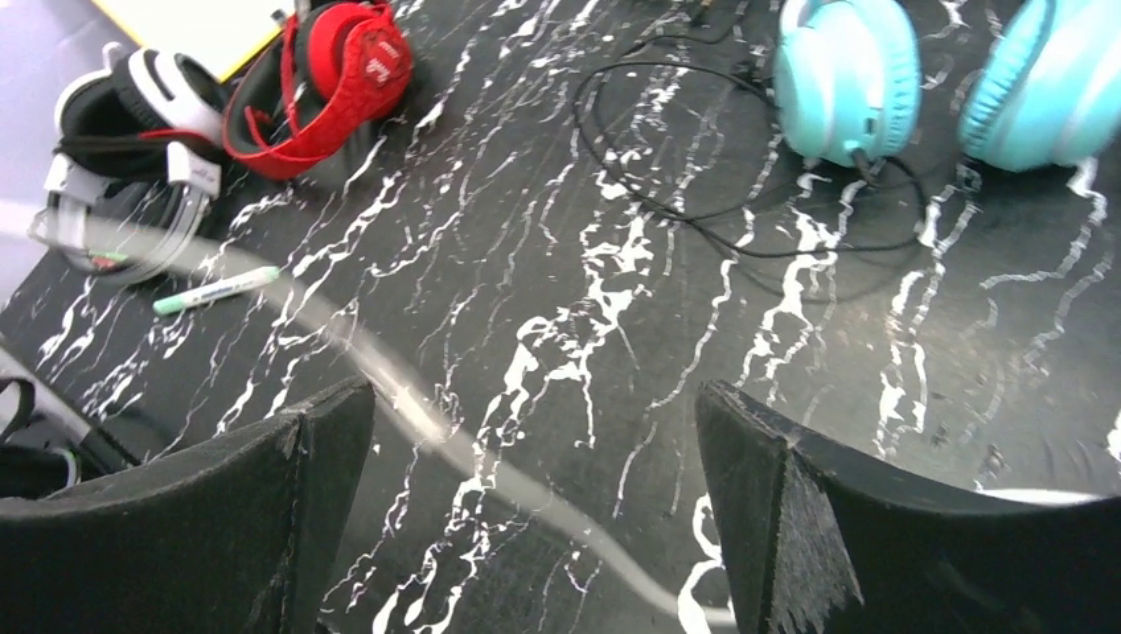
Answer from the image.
Prompt: Suppose a caption reads 'the red headphones at (x=352, y=53) appears on the right side of the white-and-black headphones at (x=138, y=111)'. Is the caption in error?
(1) no
(2) yes
Response: (1) no

Prompt: Starting at the red headphones at (x=352, y=53) and applying the offset to the white-and-black headphones at (x=138, y=111) twice, on which side of the white-and-black headphones at (x=138, y=111) do you land, left or right?
(1) left
(2) right
Response: (1) left

